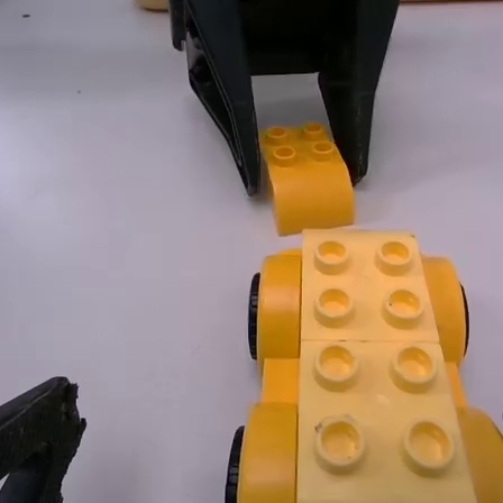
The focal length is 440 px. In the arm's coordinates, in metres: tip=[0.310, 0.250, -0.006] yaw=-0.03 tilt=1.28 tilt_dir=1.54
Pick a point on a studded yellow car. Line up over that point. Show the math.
Studded yellow car: at (372, 408)
Going straight down, the gripper lands at: (292, 400)
Offset right in the image ≈ 0.016 m
Offset up in the image ≈ -0.005 m
Image right, in the arm's axes = (cos(yaw), sin(yaw)) = (cos(-0.03), sin(-0.03)) = (1.000, -0.030)
Image up, in the arm's axes = (-sin(yaw), cos(yaw)) = (0.030, 1.000)
Move = offset right × image right + offset up × image up = 0.016 × (1.000, -0.030) + (-0.005) × (0.030, 1.000) = (0.016, -0.005) m
Goal = tip + move = (0.310, 0.250) + (0.016, -0.005) = (0.326, 0.245) m
Distance to move = √(0.016² + (-0.005)²) = 0.017 m
Lined up already (within 0.02 m)? 0.017 < 0.02, so yes
